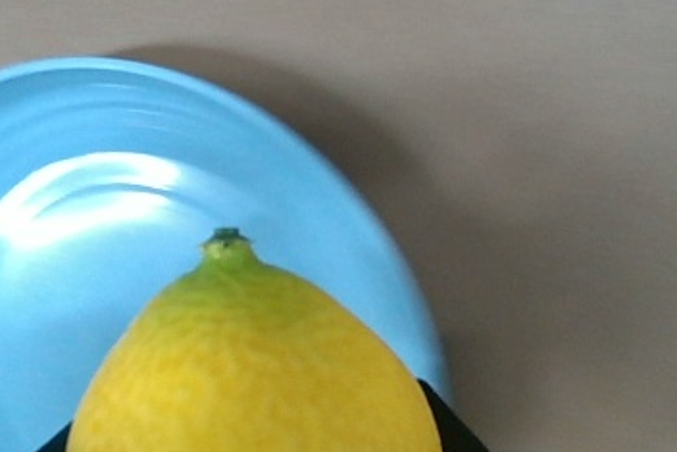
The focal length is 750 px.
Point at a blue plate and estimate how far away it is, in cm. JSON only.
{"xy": [0, 239], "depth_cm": 23.0}
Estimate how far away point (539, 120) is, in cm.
19.6
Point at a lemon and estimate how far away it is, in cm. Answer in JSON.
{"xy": [252, 445], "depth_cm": 10.0}
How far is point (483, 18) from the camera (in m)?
0.196
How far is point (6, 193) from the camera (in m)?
0.227
